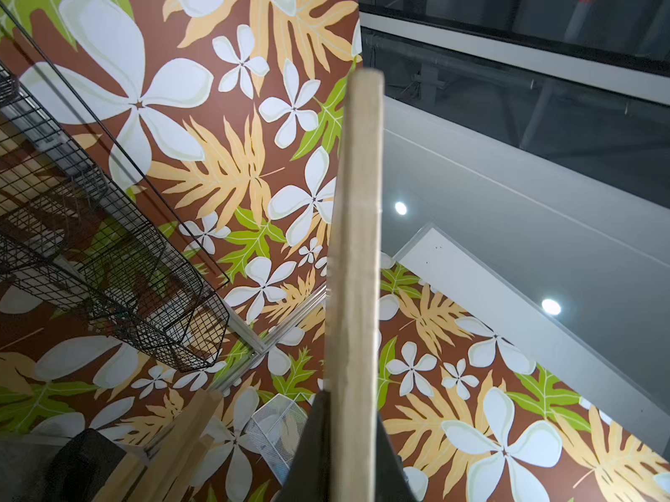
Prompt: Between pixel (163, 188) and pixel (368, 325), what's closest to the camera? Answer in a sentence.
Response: Between pixel (163, 188) and pixel (368, 325), the one closer to the camera is pixel (368, 325).

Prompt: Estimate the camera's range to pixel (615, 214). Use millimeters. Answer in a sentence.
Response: The distance from the camera to pixel (615, 214) is 1469 mm.

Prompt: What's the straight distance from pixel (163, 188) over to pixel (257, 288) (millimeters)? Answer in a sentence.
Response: A string stretched from pixel (163, 188) to pixel (257, 288) would measure 372 mm.

